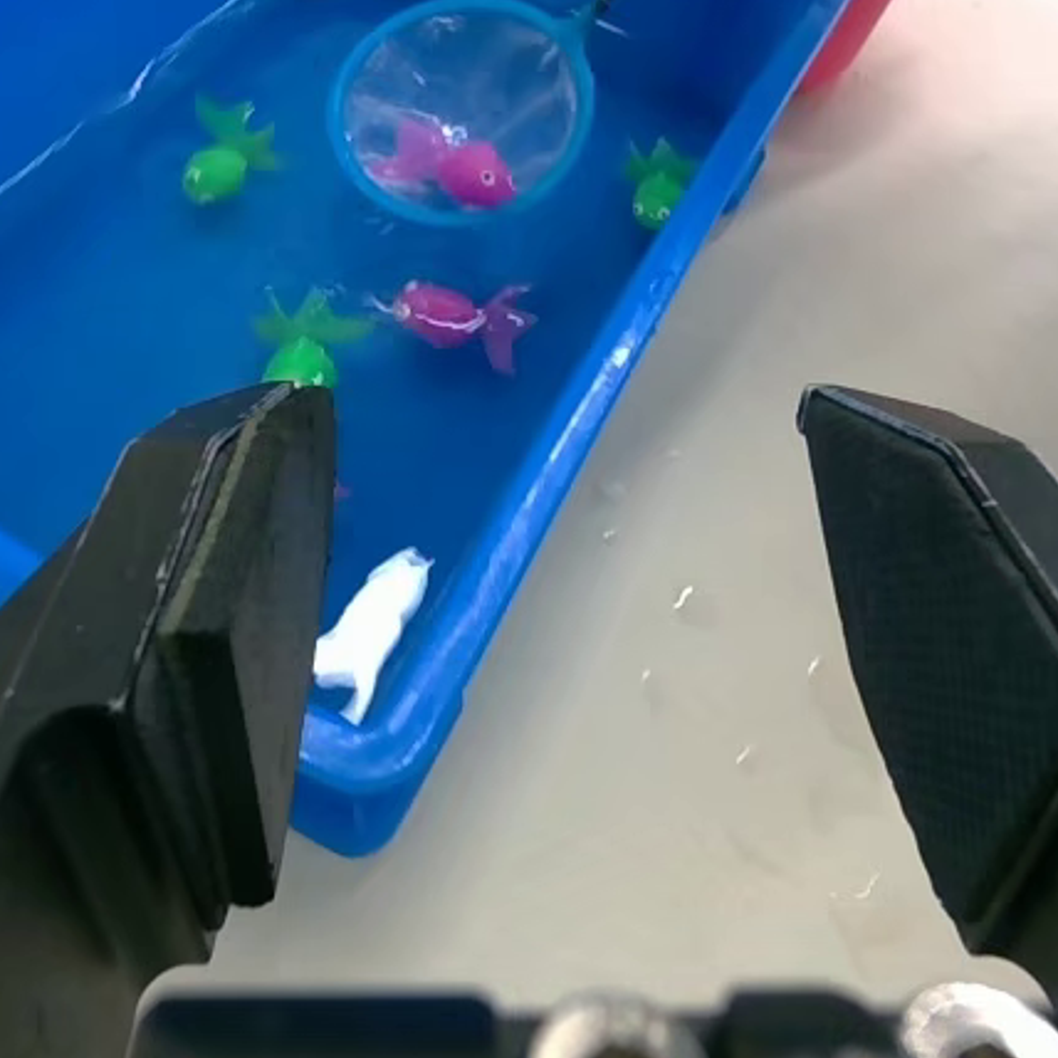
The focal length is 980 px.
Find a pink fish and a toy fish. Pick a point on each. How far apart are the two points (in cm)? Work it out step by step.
Pink fish: at (470, 171), depth ≈ 25.4 cm
Toy fish: at (443, 317), depth ≈ 26.1 cm
Gap in the image plane ≈ 3.8 cm
Depth gap = 26.1 − 25.4 = 0.7 cm
Distance = √(gap in the image plane² + depth gap²) = √(3.8² + 0.7²) = 3.9 cm
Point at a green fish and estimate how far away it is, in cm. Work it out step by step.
Pixel: (218, 171)
Opposite edges: (202, 150), (278, 162)
Span in the image = √((278 − 202)² + (162 − 150)²) = 77 px
Physical span ≈ 2.2 cm
Depth = focal length × physical span / span in the image = 980 × 2.2 / 77 = 28.0 cm
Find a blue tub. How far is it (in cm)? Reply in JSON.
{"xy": [25, 238], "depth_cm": 25.8}
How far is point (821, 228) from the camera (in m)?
0.36
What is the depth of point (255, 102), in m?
0.30
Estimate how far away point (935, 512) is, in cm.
7.1
